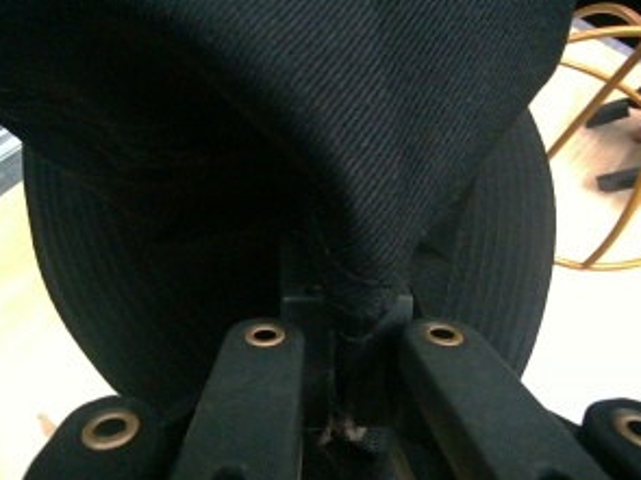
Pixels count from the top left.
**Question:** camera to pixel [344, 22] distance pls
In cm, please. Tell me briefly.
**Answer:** Estimated at 6.3 cm.

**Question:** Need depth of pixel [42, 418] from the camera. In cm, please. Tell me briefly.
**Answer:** About 35.1 cm from the camera.

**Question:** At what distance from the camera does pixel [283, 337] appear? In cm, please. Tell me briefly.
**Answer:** Maybe 7.5 cm.

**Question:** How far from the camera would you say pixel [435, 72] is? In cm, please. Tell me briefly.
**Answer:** 6.9 cm, roughly.

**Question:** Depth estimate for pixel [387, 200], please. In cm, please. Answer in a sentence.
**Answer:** The depth is 7.1 cm.

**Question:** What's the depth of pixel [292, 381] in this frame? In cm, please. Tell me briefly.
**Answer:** Estimated at 6.5 cm.

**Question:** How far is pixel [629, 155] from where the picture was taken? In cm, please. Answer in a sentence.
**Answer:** It's 53.6 cm away.

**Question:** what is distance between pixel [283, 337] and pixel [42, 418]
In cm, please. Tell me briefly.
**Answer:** Roughly 37.0 cm in a straight line.

